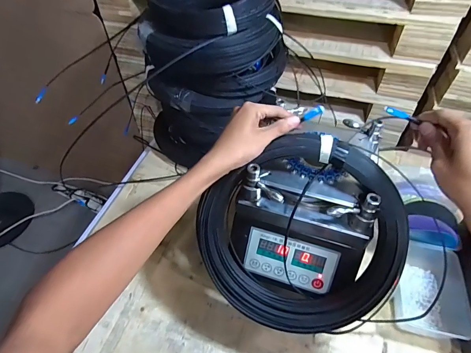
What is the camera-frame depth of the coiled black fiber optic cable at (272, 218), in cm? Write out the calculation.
Edges: (196, 231), (409, 231)
True size across the view: about 33.3 cm
Size in pixels = 409 - 196 = 213 px
Focal length: about 310 px
Depth = focal length * true size / size in pixels = 310 * 33.3 / 213 = 48.5 cm
